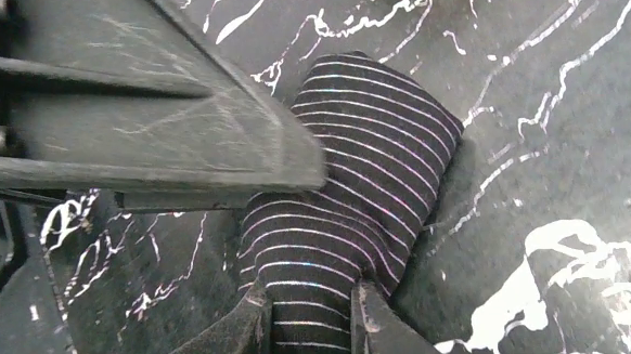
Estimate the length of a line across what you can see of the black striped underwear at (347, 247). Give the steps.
Physical span ~ 5.1 cm
Endpoints: (248, 204), (403, 272)
Span in pixels = sqrt((403 - 248)**2 + (272 - 204)**2) = 169 px
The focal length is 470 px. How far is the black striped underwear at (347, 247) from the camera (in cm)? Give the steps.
Depth = focal length * physical span / span in pixels = 470 * 5.1 / 169 = 14.2 cm
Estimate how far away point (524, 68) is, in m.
0.16
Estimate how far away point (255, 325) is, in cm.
10.2
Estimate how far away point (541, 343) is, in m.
0.14
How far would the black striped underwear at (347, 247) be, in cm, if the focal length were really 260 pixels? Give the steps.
Depth = focal length * physical span / span in pixels = 260 * 5.1 / 169 = 7.8 cm
